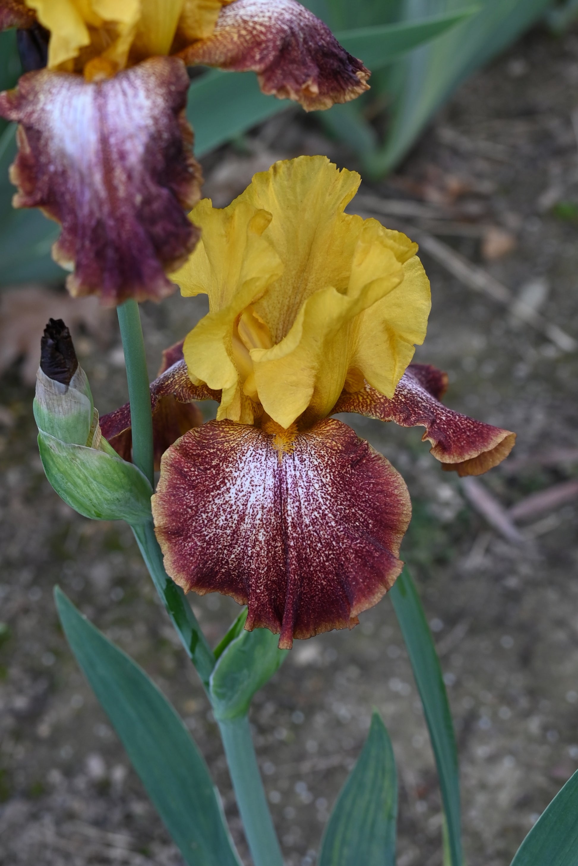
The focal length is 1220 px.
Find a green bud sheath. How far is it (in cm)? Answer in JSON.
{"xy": [80, 440], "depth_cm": 35.1}
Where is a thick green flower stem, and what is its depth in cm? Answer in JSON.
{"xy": [144, 463], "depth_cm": 36.7}
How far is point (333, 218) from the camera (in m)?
0.354
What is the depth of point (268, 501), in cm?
34.2
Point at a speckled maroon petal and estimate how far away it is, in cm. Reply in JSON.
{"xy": [282, 523], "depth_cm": 33.9}
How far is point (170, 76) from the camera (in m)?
0.299
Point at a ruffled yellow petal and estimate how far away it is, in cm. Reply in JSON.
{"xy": [303, 297], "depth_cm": 36.6}
